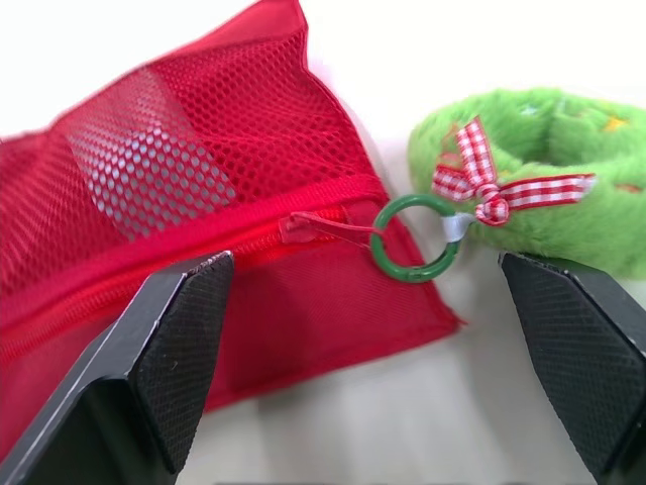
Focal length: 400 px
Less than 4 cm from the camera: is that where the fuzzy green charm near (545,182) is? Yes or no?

no

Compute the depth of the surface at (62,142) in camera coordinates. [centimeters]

Estimated at 13.7 cm.

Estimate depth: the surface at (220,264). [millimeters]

That's 93 mm.

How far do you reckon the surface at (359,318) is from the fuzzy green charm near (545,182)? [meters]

Around 0.053 m.

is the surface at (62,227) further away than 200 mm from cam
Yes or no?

no

